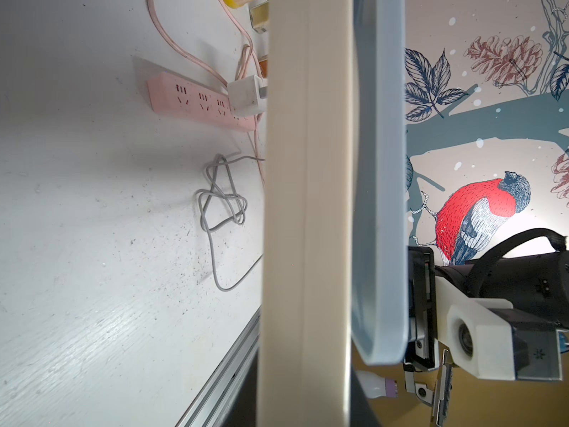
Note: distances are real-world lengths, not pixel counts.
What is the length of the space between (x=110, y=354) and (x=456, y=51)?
3.020ft

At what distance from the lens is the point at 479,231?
0.711 metres

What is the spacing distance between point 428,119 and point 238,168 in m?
0.585

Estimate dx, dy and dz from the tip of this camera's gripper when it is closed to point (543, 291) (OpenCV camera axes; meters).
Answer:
(0.202, 0.010, 0.086)

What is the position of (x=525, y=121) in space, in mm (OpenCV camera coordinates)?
(643, -231, 605)

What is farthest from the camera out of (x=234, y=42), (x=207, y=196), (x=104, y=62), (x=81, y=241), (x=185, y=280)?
(x=234, y=42)

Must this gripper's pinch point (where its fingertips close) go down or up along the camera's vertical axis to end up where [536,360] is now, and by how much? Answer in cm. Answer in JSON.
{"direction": "down", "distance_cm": 2.9}

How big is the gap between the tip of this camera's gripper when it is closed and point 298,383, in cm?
4.5

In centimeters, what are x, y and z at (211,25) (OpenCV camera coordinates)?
(-13.3, -32.2, 43.9)

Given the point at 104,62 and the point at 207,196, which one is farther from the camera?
the point at 207,196

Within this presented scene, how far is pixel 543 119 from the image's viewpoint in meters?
0.591

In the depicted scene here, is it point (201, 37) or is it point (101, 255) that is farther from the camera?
point (201, 37)

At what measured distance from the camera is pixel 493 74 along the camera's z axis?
606 millimetres

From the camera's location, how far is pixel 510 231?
0.682 m

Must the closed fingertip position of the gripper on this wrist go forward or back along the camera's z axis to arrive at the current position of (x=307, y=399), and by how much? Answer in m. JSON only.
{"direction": "back", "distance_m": 0.043}

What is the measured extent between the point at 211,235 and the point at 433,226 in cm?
70.3

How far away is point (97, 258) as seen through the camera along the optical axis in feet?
0.803

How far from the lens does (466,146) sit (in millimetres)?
668

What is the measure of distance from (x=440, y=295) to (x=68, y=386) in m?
0.330

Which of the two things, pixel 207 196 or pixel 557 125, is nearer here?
pixel 207 196

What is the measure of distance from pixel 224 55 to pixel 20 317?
1.527ft

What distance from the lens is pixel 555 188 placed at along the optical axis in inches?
24.30

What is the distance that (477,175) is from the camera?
0.677 metres

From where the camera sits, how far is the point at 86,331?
233 millimetres

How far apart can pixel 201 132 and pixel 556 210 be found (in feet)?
3.039

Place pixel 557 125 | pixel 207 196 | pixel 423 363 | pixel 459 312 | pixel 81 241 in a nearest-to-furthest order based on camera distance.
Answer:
1. pixel 459 312
2. pixel 423 363
3. pixel 81 241
4. pixel 207 196
5. pixel 557 125

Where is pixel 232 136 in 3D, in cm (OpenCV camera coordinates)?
(-10.1, -14.2, 47.5)
